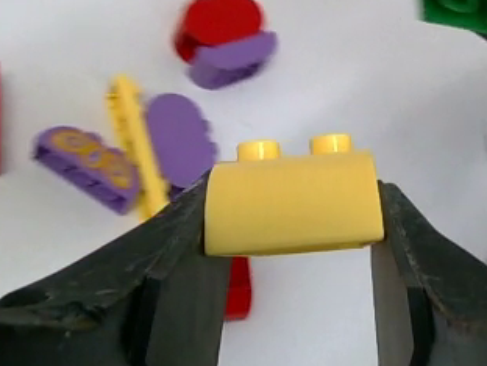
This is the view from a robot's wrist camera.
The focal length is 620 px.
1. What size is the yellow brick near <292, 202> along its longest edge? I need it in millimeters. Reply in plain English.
In real life, the yellow brick near <292, 202> is about 33 millimeters long.
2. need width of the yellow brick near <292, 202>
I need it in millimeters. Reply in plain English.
The real width of the yellow brick near <292, 202> is roughly 19 millimeters.
